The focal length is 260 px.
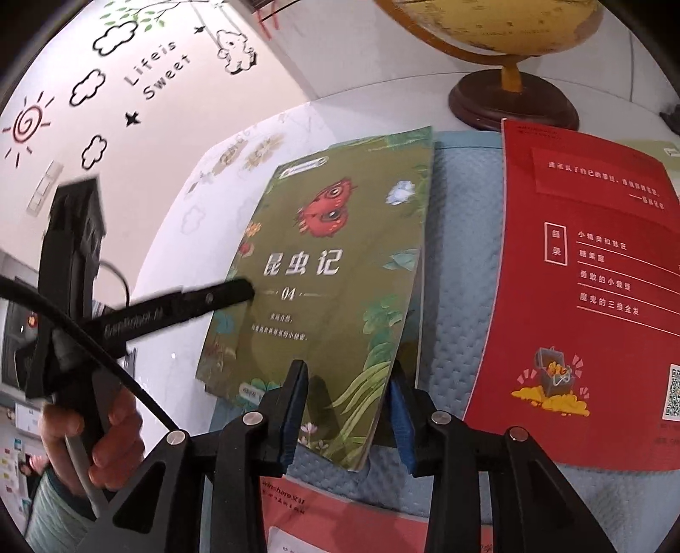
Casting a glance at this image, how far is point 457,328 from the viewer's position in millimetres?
129

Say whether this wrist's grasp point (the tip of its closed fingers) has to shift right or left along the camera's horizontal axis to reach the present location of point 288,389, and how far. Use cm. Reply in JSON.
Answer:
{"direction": "left", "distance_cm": 2.1}

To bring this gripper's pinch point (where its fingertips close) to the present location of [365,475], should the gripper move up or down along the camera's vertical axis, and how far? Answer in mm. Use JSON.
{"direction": "down", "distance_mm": 60}

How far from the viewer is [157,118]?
85.7 cm

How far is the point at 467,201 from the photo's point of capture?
15.2 centimetres

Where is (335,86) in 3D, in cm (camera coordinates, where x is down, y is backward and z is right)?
(-32.7, -31.1, -1.0)

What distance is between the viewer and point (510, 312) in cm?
11.6

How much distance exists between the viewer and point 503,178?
144 millimetres

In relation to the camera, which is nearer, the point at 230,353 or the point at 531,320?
the point at 531,320

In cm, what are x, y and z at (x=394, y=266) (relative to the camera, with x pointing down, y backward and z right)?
(-1.6, -13.5, 2.7)

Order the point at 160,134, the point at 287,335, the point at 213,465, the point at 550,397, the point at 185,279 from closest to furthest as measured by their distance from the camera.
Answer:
the point at 213,465 → the point at 550,397 → the point at 287,335 → the point at 185,279 → the point at 160,134

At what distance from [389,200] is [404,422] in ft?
0.421

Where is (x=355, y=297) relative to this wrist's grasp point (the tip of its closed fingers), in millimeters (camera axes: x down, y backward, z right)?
(-37, -10, 6)

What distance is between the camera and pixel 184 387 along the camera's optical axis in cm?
22.0

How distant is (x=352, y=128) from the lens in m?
0.256

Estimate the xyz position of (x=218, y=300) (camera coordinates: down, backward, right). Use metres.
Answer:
(0.002, -0.158, -0.081)

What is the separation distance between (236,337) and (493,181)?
8.46 inches

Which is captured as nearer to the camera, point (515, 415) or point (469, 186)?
point (515, 415)

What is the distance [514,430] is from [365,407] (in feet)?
0.216

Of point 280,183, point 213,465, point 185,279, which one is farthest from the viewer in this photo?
point 185,279

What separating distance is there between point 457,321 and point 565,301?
0.208 ft

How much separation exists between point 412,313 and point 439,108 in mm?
226

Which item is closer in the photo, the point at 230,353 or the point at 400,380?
the point at 400,380

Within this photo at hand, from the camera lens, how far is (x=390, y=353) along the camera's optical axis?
0.382ft

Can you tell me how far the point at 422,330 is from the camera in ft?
0.449

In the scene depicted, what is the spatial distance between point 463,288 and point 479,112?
0.583ft

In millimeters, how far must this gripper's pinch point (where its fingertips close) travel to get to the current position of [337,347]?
12
